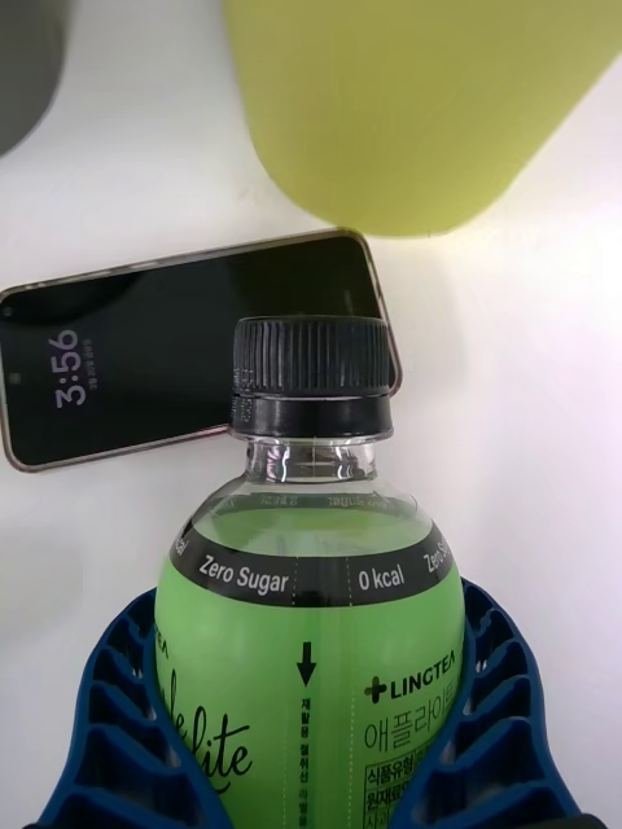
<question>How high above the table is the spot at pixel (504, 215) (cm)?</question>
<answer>around 0.0 centimetres</answer>
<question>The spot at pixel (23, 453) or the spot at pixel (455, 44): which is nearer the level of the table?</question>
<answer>the spot at pixel (23, 453)</answer>
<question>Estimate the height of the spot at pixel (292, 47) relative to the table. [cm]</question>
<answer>around 9.8 centimetres</answer>
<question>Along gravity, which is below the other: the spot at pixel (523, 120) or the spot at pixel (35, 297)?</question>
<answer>the spot at pixel (35, 297)</answer>
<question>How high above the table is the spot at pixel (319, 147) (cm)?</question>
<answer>around 5.5 centimetres</answer>
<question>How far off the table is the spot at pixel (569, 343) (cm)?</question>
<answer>around 0.0 centimetres</answer>
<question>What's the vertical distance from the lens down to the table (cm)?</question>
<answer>around 23.9 centimetres</answer>
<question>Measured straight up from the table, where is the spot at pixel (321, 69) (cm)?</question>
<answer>around 9.6 centimetres</answer>
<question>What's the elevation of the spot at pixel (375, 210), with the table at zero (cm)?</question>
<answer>around 2.2 centimetres</answer>
